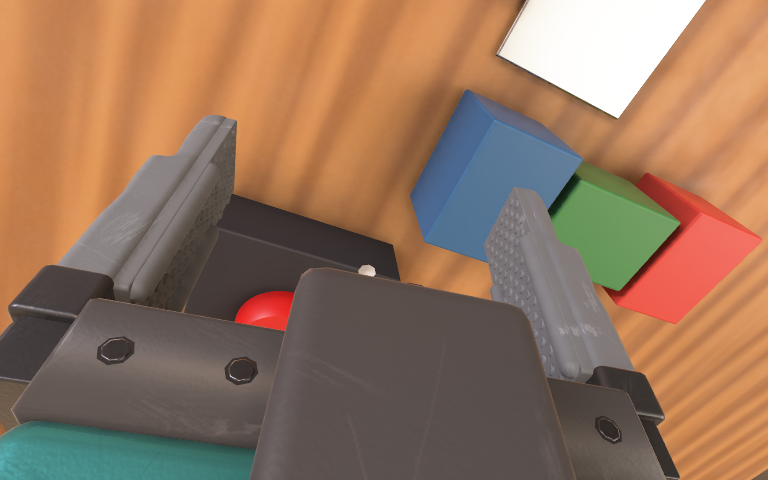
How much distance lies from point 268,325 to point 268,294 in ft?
0.07

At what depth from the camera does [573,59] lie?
0.30m

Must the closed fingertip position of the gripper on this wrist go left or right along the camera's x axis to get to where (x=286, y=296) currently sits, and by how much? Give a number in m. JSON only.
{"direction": "left", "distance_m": 0.066}

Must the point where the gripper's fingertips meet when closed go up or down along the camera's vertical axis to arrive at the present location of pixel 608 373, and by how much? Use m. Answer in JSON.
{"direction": "down", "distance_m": 0.047}

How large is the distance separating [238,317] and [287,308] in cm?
3.8

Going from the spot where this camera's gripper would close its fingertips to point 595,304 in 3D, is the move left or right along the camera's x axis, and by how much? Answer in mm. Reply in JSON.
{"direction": "right", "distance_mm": 59}

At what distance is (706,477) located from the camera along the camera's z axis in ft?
2.18

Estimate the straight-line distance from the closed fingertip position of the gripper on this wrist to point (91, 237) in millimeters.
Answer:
89

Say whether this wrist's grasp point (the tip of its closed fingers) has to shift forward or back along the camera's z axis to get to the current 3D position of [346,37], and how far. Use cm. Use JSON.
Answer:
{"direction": "forward", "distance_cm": 12.3}

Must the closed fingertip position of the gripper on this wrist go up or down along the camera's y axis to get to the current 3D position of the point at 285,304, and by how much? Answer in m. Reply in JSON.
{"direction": "down", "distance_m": 0.064}

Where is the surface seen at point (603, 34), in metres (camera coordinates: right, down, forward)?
(0.144, -0.135, 0.291)

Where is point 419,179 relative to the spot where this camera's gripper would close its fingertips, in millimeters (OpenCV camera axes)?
(31, -27, 179)

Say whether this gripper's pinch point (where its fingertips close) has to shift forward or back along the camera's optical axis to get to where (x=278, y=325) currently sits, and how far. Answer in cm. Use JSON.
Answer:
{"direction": "forward", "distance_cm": 15.4}

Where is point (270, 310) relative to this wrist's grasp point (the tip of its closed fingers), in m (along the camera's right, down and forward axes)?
(-0.075, 0.067, 0.151)

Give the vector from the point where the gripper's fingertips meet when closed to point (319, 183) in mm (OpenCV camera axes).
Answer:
(-44, -24, 176)

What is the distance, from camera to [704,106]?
1.088 ft

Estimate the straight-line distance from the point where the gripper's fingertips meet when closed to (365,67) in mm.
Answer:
164

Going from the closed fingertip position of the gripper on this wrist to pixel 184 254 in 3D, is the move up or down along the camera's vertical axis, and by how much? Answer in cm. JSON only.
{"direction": "down", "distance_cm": 2.2}

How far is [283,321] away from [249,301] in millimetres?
32

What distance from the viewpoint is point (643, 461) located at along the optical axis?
0.07 metres
